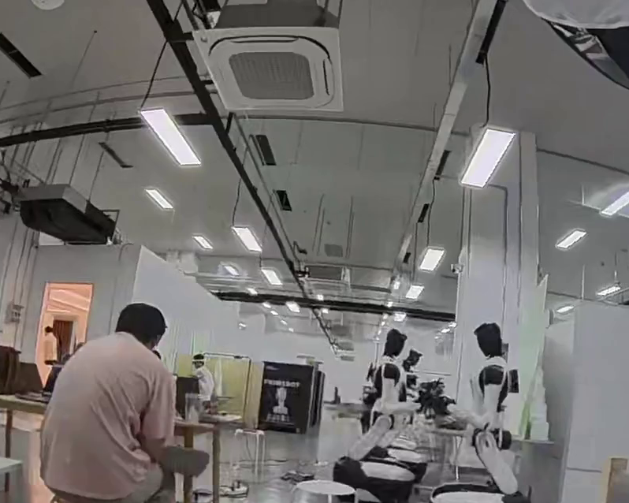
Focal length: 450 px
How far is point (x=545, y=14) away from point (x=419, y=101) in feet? around 17.9 feet
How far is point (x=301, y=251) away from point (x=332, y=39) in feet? around 20.9 feet
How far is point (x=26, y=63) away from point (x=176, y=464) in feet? around 21.7 feet
